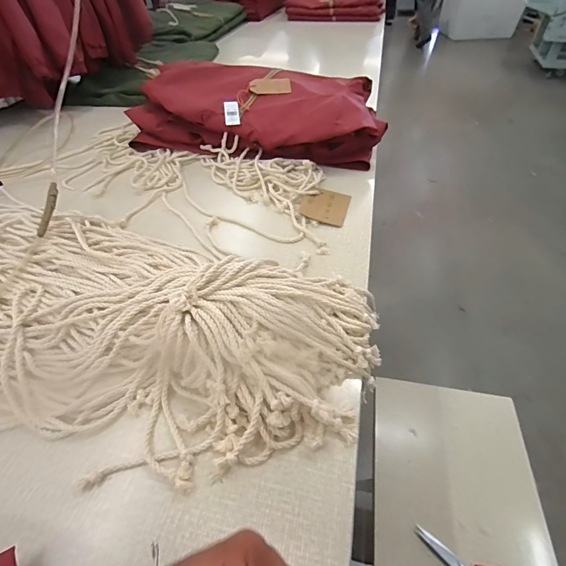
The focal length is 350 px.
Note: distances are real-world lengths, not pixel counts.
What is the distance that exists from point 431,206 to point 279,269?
1.796m

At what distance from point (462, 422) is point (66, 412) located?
69.5 cm

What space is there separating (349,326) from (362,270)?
0.530ft

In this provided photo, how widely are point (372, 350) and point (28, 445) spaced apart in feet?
1.416

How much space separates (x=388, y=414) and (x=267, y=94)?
0.778 m

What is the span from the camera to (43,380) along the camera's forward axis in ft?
1.470

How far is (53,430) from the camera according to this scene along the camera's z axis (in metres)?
0.410

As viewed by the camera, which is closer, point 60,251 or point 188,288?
point 188,288

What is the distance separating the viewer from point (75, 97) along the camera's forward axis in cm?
106.5

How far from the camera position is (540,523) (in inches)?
22.65

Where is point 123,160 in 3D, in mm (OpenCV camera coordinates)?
(-391, -300, 848)

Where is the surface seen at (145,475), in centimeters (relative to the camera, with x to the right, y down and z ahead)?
(-15.0, 21.0, 37.8)

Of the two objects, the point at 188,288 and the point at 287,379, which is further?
the point at 188,288

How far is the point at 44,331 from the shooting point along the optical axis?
1.583 feet

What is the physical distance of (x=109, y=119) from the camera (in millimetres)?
1026

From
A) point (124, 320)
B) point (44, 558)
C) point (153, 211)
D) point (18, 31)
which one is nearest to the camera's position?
point (44, 558)

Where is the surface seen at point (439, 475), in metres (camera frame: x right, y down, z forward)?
(0.285, 0.351, 0.632)

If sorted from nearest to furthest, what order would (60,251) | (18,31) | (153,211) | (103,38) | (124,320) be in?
(124,320)
(60,251)
(153,211)
(18,31)
(103,38)

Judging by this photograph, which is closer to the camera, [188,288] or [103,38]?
[188,288]

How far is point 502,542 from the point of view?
1.830 feet

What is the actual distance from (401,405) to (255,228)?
468mm

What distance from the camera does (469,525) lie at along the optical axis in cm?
57.7

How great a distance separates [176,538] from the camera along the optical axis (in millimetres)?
340
